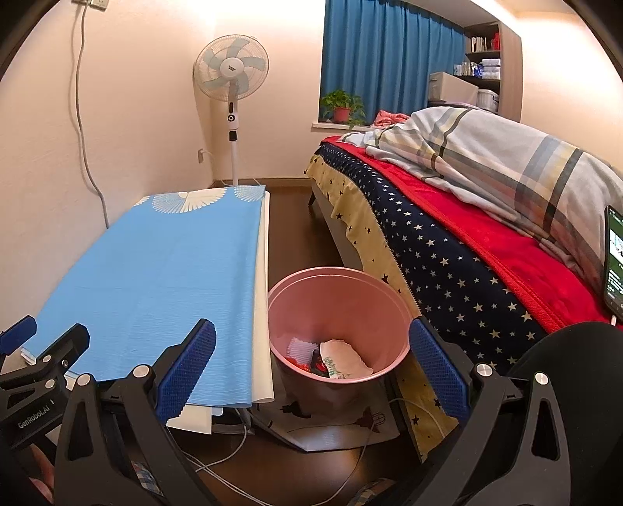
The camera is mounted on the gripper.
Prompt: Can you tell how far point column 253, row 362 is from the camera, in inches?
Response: Maybe 9.9 inches.

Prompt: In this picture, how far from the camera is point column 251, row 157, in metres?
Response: 1.590 metres or so.

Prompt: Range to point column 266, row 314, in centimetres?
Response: Somewhere near 31.4 centimetres.

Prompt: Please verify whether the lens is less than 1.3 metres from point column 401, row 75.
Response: no

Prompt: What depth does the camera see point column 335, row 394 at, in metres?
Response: The camera is 0.316 metres from point column 335, row 394.

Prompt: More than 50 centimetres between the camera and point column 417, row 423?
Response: no

